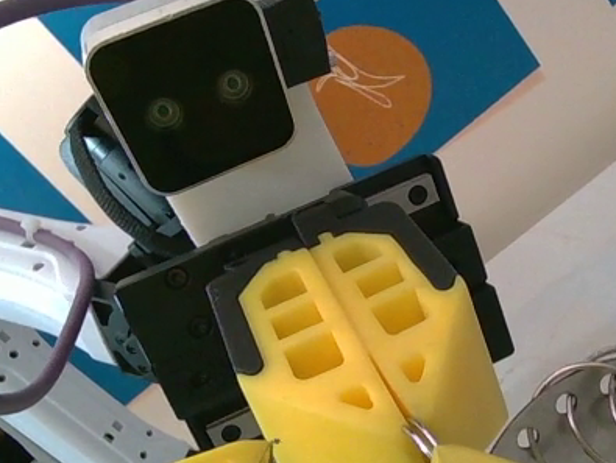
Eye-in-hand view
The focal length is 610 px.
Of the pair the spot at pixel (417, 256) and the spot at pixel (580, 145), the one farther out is the spot at pixel (580, 145).
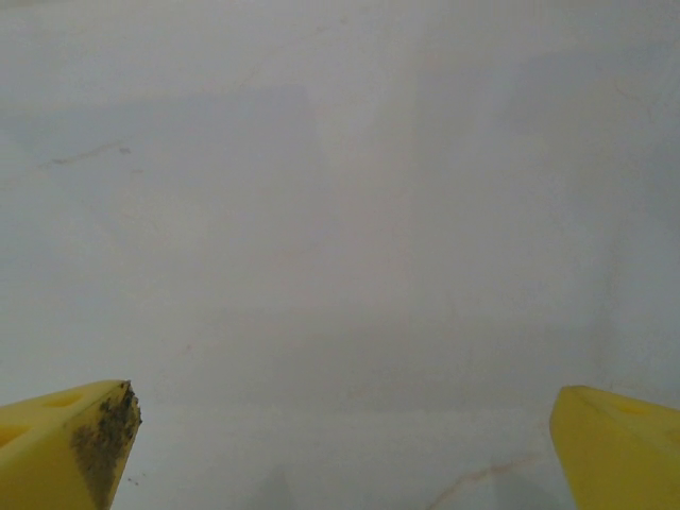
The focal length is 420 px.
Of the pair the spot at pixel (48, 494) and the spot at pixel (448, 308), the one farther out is the spot at pixel (448, 308).
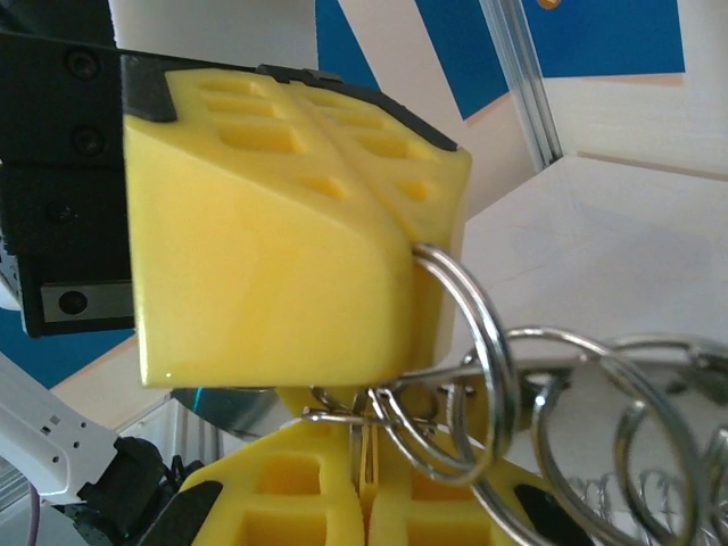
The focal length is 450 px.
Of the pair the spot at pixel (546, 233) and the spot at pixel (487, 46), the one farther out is the spot at pixel (487, 46).
